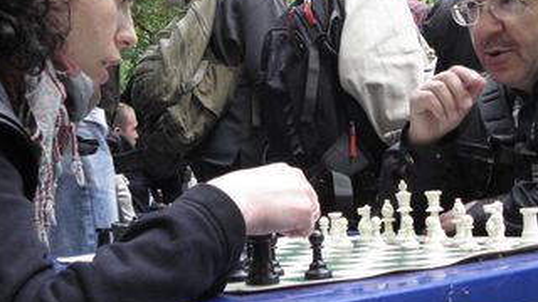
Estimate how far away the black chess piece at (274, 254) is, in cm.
139.8
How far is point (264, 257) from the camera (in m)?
1.34
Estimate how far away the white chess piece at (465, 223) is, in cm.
188.0
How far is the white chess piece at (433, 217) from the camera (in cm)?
193.5
